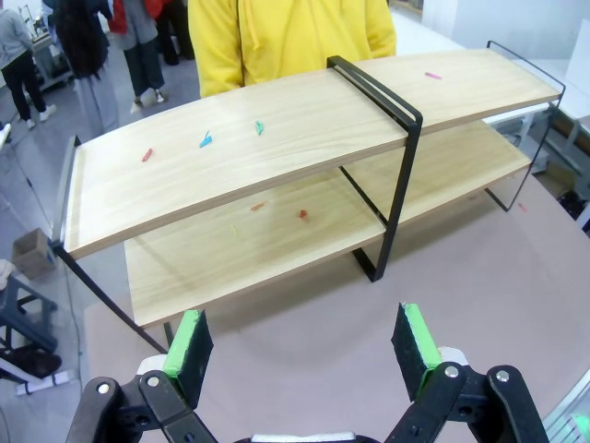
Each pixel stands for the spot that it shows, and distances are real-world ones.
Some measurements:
**Measure the straight-line distance from pixel (477, 165) to pixel (181, 122).**
~53.8 centimetres.

**Between pixel (477, 165) and pixel (238, 185), what's closest to the camera?**
Pixel (238, 185).

**the depth at pixel (47, 316)?**
~149.3 centimetres.

**Estimate the distance between the camera and pixel (490, 280).**
~60.5 centimetres.

**How big is the depth gap between pixel (222, 355) and pixel (181, 122)?**
~14.6 centimetres.

**Please report the distance between the lens and pixel (132, 161).**
~36.3 centimetres.

